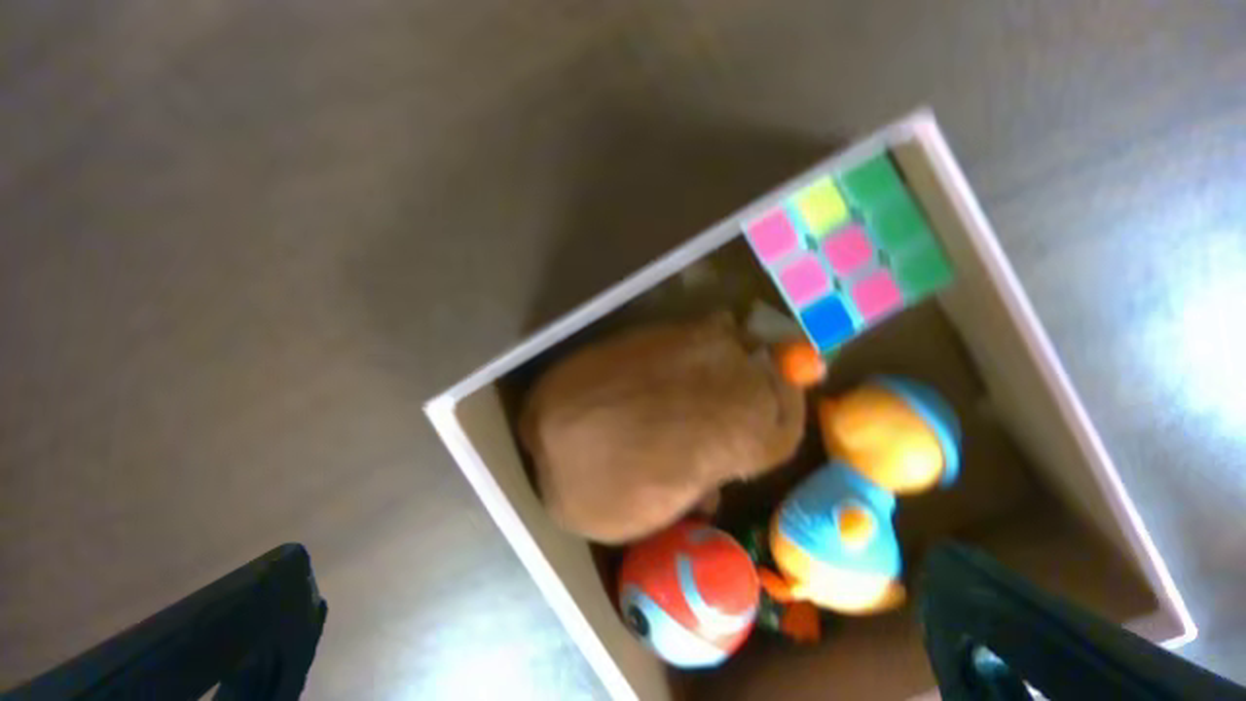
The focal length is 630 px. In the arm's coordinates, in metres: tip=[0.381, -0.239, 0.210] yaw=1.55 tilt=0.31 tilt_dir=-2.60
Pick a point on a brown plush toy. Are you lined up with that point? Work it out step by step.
Brown plush toy: at (664, 415)
Where the gripper would land: (686, 367)
Offset right in the image ≈ -0.007 m
Offset up in the image ≈ -0.017 m
Image right, in the arm's axes = (cos(yaw), sin(yaw)) = (cos(1.55), sin(1.55)) = (0.021, 1.000)
Image up, in the arm's axes = (-sin(yaw), cos(yaw)) = (-1.000, 0.021)
Move = offset right * image right + offset up * image up = -0.007 * (0.021, 1.000) + (-0.017) * (-1.000, 0.021) = (0.017, -0.007) m
Target = tip + move = (0.381, -0.239) + (0.017, -0.007) = (0.398, -0.246) m
Length of the move = sqrt(0.017^2 + (-0.007)^2) = 0.018 m
Lined up (within 0.02 m)? 0.018 < 0.02, so yes
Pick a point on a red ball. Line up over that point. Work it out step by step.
Red ball: at (690, 590)
Where the gripper would land: (686, 367)
Offset right in the image ≈ 0.005 m
Offset up in the image ≈ -0.087 m
Image right, in the arm's axes = (cos(yaw), sin(yaw)) = (cos(1.55), sin(1.55)) = (0.021, 1.000)
Image up, in the arm's axes = (-sin(yaw), cos(yaw)) = (-1.000, 0.021)
Move = offset right * image right + offset up * image up = 0.005 * (0.021, 1.000) + (-0.087) * (-1.000, 0.021) = (0.087, 0.003) m
Target = tip + move = (0.381, -0.239) + (0.087, 0.003) = (0.468, -0.236) m
Length of the move = sqrt(0.087^2 + 0.003^2) = 0.087 m
Lined up to begin with (within 0.02 m)? 0.087 >= 0.02, so no
